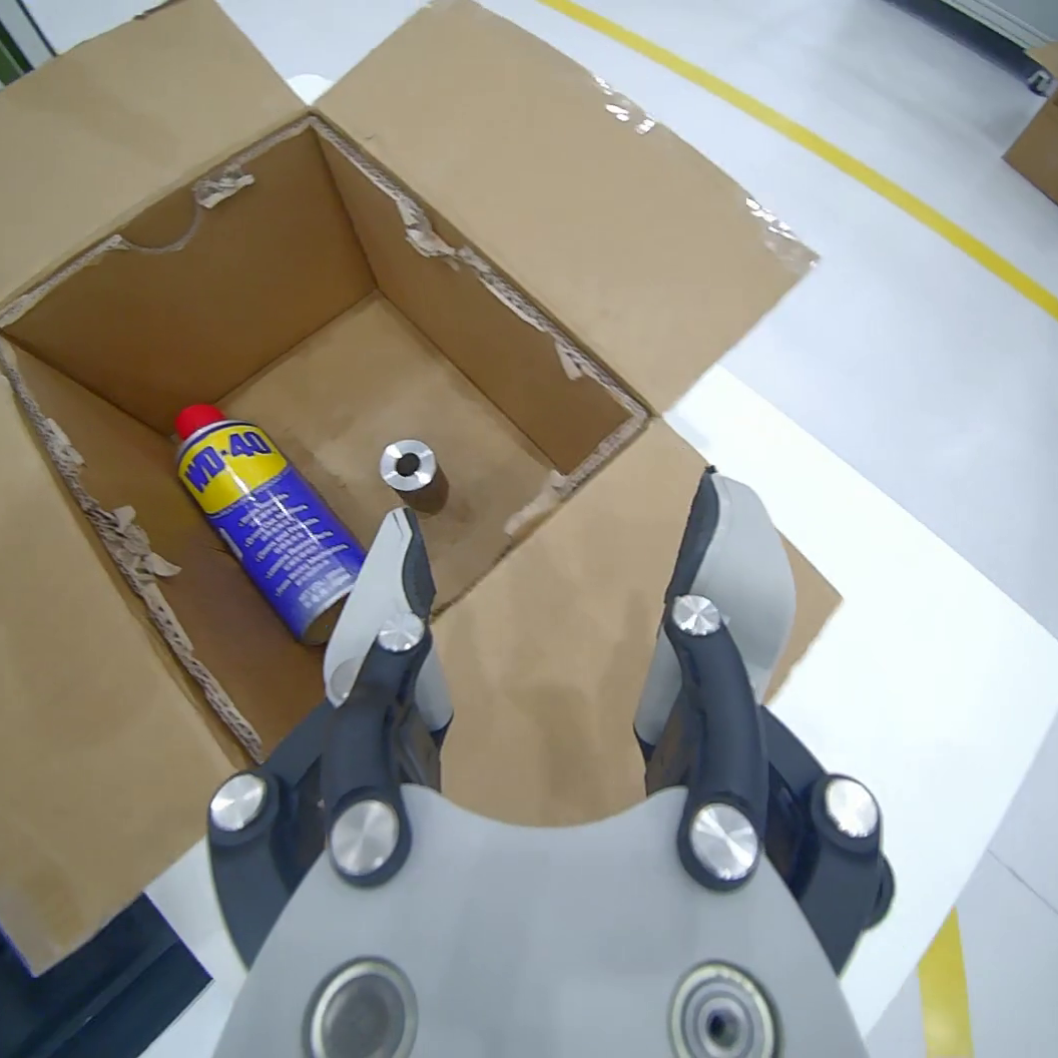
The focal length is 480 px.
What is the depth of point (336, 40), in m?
1.588
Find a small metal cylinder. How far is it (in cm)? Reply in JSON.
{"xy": [411, 472], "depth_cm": 34.7}
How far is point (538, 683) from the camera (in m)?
0.198
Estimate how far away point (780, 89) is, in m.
1.593
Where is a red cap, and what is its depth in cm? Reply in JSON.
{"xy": [199, 421], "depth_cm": 33.6}
